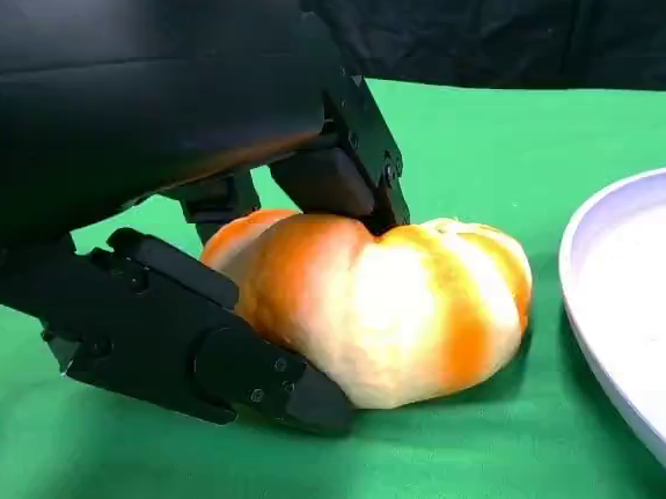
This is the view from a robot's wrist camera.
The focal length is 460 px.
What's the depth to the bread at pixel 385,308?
4.4 in
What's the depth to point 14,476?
4.8 in
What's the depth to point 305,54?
3.3 in
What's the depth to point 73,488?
4.7 in
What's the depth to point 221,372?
3.6 in
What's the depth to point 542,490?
4.2 in
